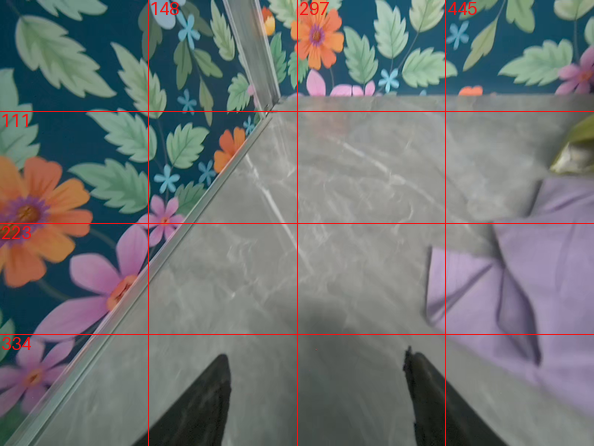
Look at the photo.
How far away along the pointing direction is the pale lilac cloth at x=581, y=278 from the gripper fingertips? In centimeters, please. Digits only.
6.0
